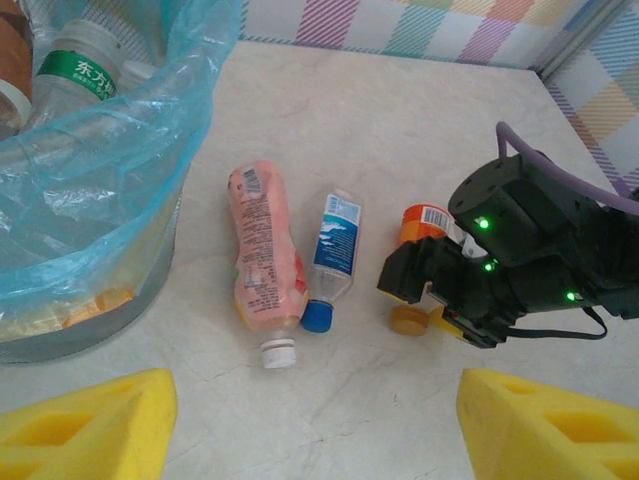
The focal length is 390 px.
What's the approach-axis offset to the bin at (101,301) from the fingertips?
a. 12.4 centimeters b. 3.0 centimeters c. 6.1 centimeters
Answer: c
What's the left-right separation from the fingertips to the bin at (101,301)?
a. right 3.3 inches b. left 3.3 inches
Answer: b
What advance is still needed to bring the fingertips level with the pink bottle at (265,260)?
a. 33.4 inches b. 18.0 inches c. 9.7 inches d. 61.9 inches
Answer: c
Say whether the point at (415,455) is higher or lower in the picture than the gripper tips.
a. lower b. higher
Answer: a
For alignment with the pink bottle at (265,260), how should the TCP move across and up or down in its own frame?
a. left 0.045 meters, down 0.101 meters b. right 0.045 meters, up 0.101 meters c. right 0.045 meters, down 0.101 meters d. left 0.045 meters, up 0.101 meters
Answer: a
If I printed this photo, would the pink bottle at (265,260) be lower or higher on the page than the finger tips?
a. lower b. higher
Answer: b
